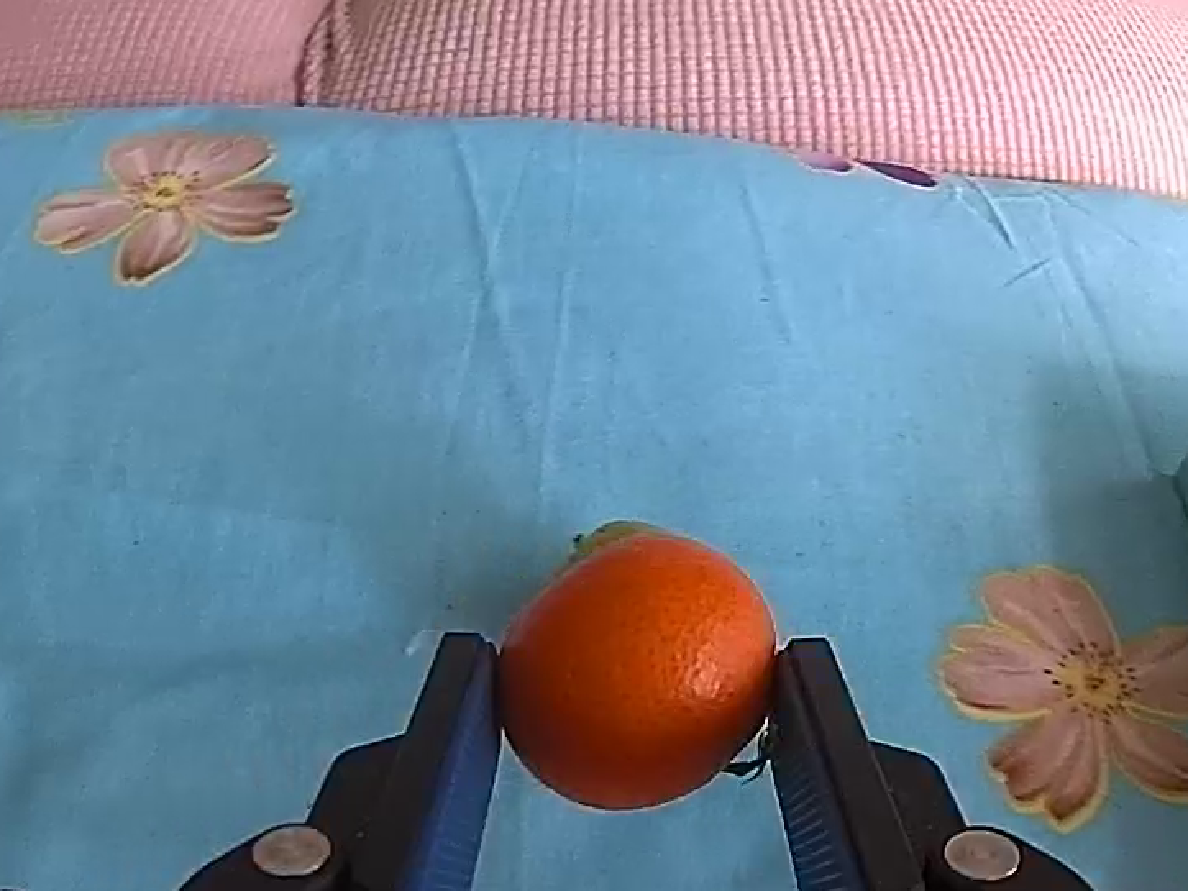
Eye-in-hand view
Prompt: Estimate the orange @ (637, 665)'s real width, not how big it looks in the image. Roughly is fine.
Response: 0.03 m

